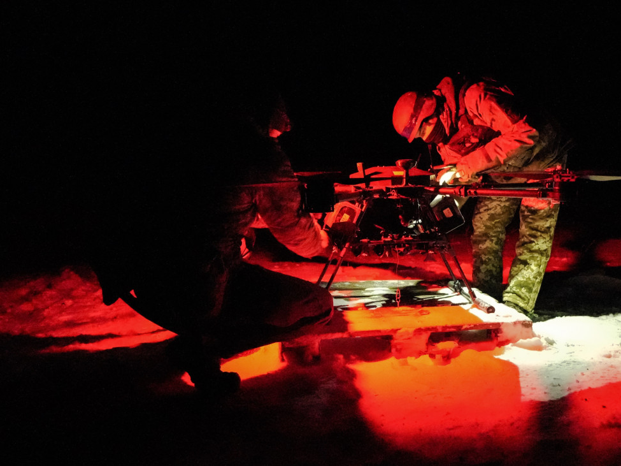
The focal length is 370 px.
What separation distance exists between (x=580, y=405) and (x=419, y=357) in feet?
4.19

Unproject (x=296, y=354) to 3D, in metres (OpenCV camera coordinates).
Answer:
(-0.12, 1.14, 3.51)

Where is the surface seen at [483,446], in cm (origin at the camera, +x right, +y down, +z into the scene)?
(105, 129, 222)

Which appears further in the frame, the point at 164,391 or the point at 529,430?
the point at 164,391

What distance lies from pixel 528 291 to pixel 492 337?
101cm

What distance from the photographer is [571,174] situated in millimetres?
2632

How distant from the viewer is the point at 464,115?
15.2 ft

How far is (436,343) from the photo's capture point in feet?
11.6

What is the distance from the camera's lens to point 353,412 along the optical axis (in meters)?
2.66

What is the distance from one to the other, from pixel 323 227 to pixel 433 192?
1162 mm

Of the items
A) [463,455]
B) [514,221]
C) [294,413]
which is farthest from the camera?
[514,221]

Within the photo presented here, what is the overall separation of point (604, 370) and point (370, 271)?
4.19 meters

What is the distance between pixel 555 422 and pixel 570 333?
1.81 metres

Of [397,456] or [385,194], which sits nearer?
[397,456]

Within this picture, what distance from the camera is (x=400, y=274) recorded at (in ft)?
22.6

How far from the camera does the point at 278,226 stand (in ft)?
9.94

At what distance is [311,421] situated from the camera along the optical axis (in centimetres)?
258

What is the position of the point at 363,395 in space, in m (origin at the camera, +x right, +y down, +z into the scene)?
(0.42, 1.26, 2.89)

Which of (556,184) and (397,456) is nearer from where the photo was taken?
(397,456)

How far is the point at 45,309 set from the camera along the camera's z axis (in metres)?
5.58

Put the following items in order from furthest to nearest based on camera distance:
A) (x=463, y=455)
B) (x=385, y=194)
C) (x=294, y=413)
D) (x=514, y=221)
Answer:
1. (x=514, y=221)
2. (x=385, y=194)
3. (x=294, y=413)
4. (x=463, y=455)

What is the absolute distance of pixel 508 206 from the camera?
464cm

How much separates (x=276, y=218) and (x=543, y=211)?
3108 millimetres
